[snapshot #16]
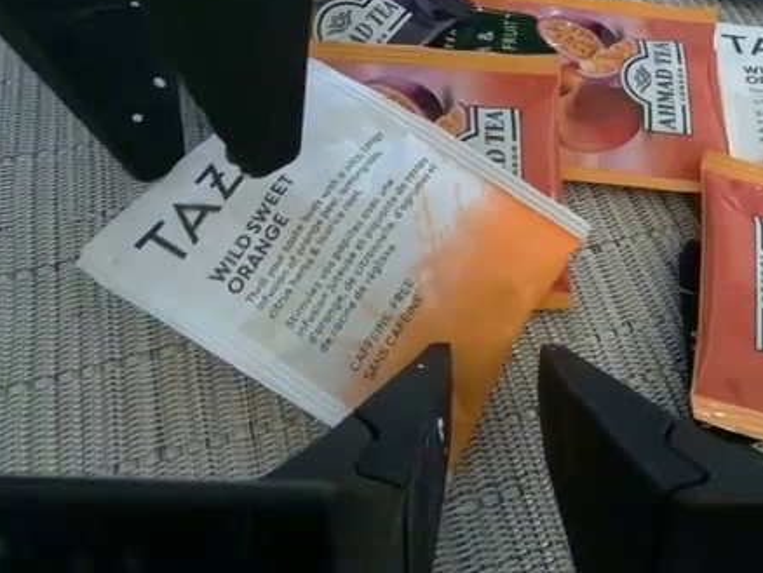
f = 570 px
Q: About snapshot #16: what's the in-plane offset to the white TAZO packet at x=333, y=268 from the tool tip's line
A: Left 0.029 meters / up 0.018 meters.
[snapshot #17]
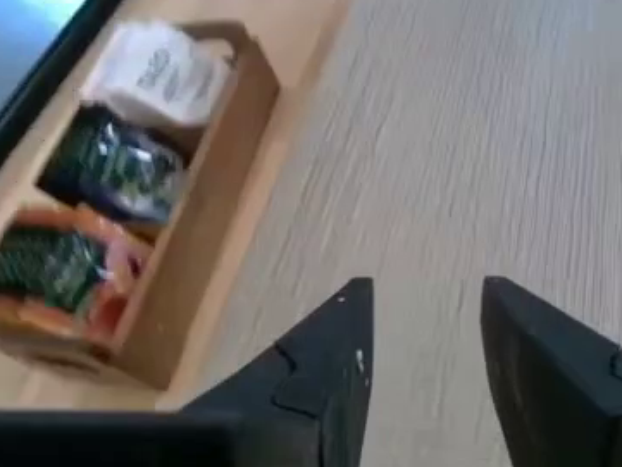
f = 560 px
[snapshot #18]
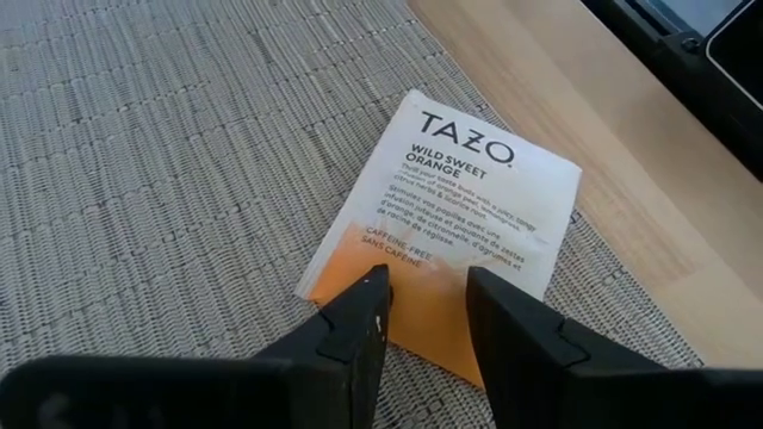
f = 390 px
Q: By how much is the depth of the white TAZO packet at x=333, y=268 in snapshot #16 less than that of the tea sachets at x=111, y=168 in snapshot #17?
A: 0.223 meters.
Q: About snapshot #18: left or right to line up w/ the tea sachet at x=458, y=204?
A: Right.
